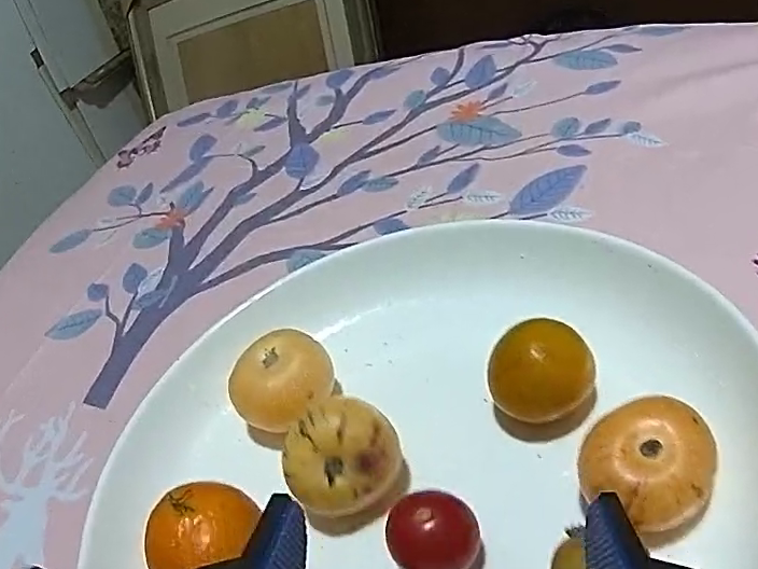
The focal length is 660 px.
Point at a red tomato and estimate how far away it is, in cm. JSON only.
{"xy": [429, 532], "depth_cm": 19.0}
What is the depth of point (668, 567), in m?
0.096
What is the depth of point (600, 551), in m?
0.112
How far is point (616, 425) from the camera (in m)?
0.199
